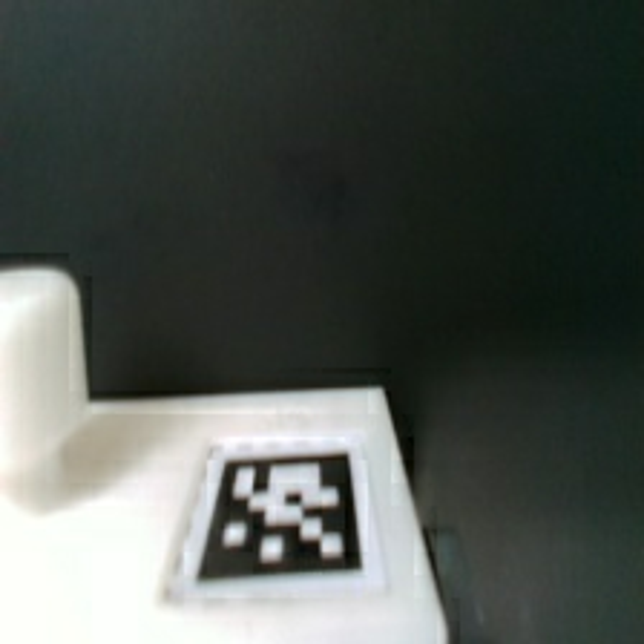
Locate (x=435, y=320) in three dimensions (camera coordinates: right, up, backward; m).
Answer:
(0.022, 0.000, -0.092)

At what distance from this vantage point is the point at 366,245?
89mm

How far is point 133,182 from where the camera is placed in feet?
0.28

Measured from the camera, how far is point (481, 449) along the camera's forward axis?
9.6cm

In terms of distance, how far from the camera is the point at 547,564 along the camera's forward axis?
100 mm

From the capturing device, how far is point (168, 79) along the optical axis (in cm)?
8.4

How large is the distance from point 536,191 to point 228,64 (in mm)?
61

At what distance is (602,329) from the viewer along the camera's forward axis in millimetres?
94

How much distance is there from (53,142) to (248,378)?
4.4 cm

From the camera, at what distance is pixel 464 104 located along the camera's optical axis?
8.7cm

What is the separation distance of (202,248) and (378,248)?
0.113 feet

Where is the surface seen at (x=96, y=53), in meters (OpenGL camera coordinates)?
(-0.042, 0.027, -0.083)

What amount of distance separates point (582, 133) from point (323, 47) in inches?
2.00

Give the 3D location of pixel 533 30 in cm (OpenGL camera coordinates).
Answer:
(3.9, 3.0, -8.5)

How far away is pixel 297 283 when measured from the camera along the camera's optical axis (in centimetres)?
9.0

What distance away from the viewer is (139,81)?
84mm

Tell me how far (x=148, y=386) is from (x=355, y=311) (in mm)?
42

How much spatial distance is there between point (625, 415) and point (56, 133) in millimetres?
118
